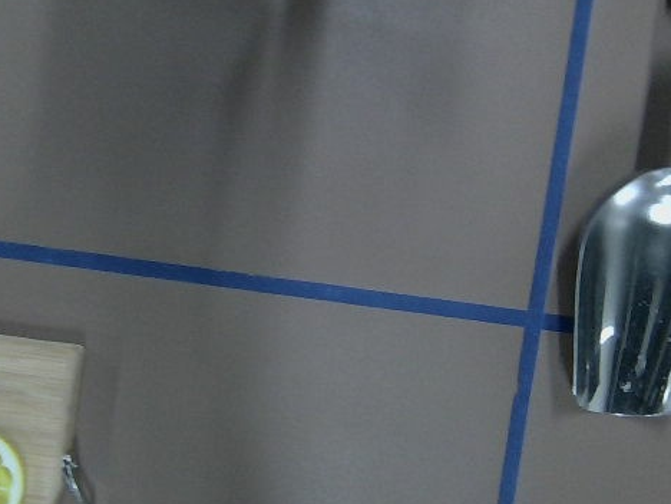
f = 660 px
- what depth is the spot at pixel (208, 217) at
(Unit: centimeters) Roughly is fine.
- 38cm.
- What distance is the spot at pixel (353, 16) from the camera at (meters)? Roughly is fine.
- 0.38m.
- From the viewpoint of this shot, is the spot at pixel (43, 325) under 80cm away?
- Yes.
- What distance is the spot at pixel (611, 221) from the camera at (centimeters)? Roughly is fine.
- 37cm.
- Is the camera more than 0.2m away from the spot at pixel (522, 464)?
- Yes.
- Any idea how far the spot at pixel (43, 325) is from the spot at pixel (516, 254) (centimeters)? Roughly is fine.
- 27cm.
